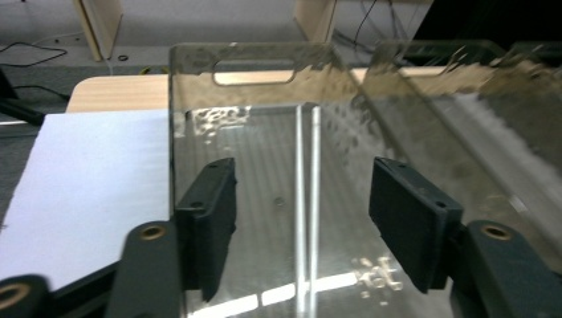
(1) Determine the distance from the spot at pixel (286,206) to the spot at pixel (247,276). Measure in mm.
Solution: 66 mm
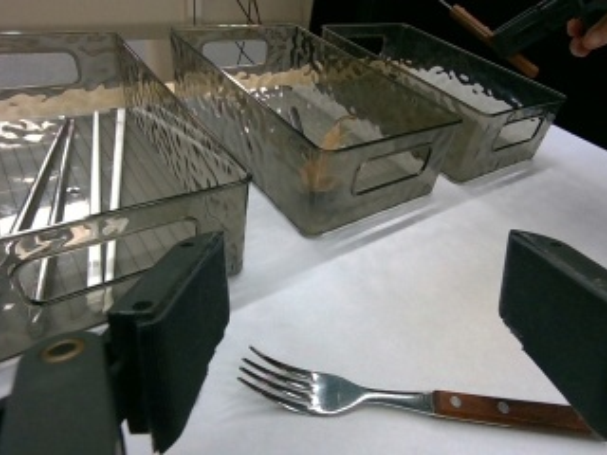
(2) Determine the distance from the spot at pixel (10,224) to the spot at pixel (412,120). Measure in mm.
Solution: 327 mm
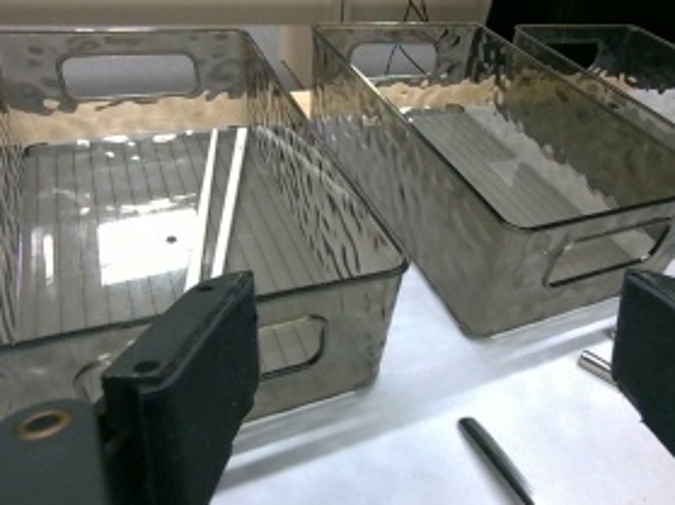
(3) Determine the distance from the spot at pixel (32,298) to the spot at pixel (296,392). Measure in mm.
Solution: 144 mm
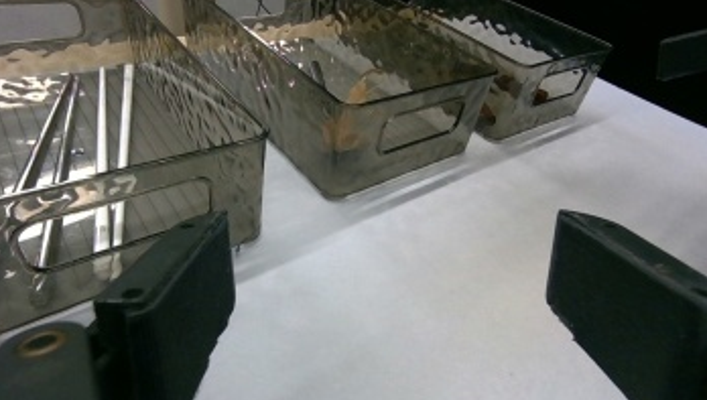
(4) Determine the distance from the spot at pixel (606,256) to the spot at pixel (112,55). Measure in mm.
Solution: 434 mm
